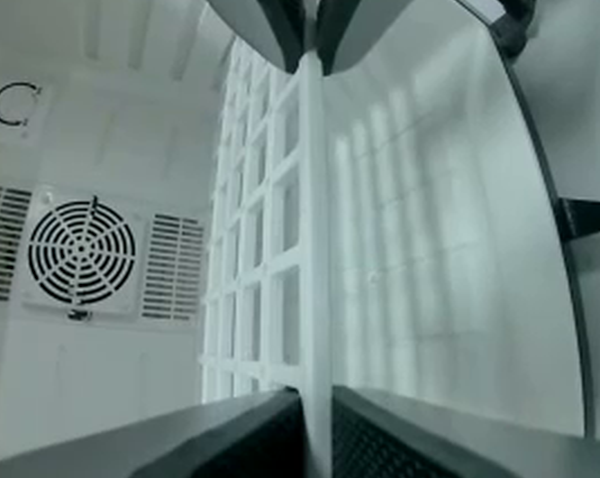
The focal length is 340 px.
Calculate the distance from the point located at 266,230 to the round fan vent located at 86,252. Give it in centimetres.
18.0 cm
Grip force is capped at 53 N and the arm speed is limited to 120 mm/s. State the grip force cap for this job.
53 N
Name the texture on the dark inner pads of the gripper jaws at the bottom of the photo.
A fine, bumpy grid texture
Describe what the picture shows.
A gripper's jaws close around the edge of a white grid-like rack inside a pale enclosure, with a round vent and slotted panels on the wall to the left.
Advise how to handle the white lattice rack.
Grip it firmly by its solid edge and move it slowly so the open grid doesn't catch on anything nearby.
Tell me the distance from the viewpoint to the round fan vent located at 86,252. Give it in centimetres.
23.5 cm
